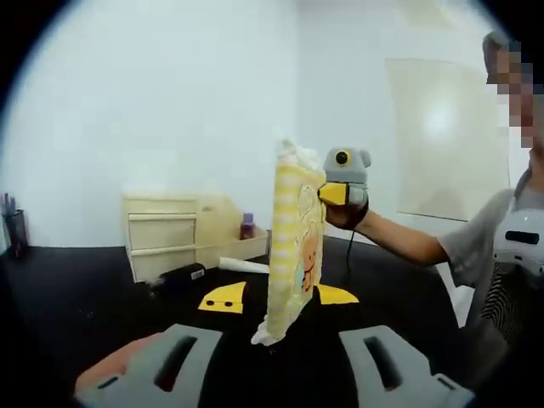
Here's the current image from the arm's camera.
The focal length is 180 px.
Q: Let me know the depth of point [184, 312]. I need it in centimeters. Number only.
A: 19.0
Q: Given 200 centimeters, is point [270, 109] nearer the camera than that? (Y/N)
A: Y
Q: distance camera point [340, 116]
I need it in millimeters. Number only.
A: 746
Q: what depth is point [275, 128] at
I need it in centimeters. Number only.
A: 79.0
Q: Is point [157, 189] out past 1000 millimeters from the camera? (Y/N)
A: N
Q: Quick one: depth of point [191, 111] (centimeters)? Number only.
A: 46.7
